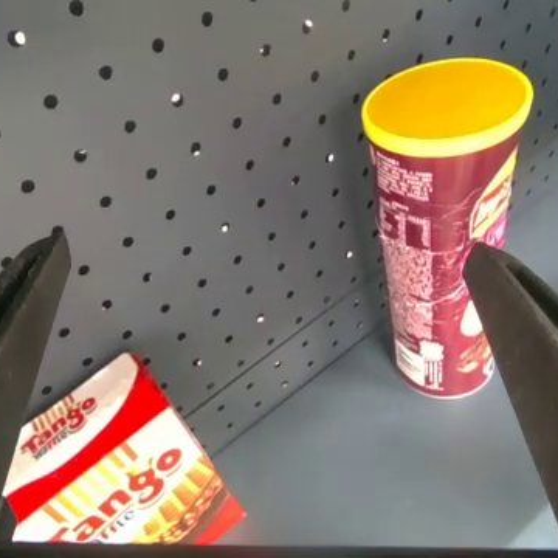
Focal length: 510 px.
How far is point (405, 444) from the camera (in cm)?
32.9
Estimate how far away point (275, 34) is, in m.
0.24
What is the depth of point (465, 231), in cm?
27.9
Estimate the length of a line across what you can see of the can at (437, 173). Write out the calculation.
True size ≈ 20.9 cm
Edges: (407, 382), (454, 59)
Size in the image = √((454 - 407)² + (382 - 59)²) = 326 px
